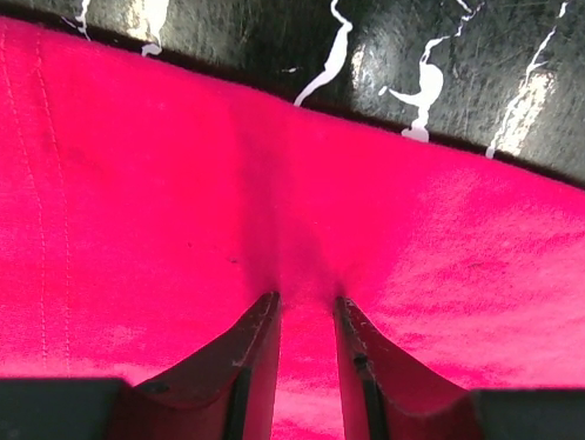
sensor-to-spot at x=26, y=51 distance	10.7 centimetres
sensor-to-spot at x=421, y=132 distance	12.5 centimetres
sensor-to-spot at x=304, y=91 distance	11.8 centimetres
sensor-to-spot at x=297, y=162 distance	12.4 centimetres
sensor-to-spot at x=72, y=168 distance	12.2 centimetres
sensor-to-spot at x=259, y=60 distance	11.4 centimetres
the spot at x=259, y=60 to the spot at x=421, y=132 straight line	4.7 centimetres
